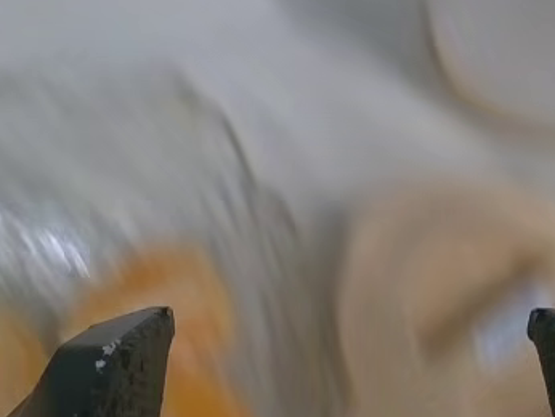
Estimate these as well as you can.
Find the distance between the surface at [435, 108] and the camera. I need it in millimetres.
316 millimetres

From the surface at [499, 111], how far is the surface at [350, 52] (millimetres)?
80 millimetres

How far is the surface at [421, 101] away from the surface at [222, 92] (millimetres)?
98 millimetres

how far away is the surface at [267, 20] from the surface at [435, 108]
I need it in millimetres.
97 millimetres

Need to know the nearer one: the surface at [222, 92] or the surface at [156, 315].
the surface at [156, 315]

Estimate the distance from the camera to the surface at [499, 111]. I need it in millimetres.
312 millimetres

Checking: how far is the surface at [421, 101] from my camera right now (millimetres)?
316 millimetres

